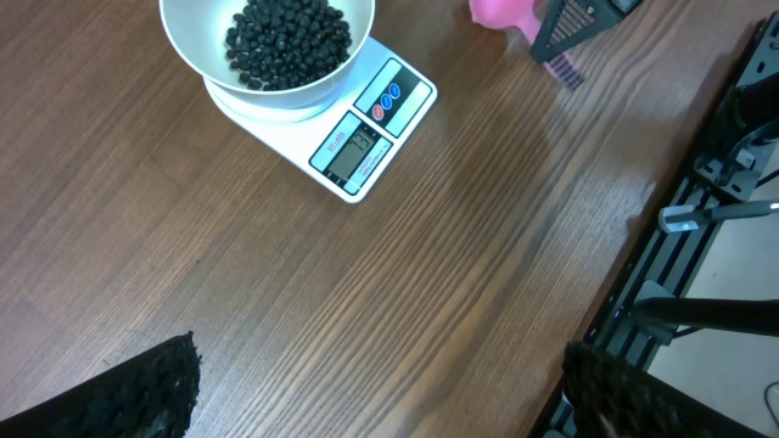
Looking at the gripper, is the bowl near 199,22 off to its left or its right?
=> left
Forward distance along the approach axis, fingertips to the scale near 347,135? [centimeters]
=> ~30.8 centimeters
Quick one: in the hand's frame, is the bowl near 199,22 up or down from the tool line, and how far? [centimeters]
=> up by 7.7 centimeters
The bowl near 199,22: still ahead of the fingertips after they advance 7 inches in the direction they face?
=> yep
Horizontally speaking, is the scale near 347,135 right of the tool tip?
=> nope
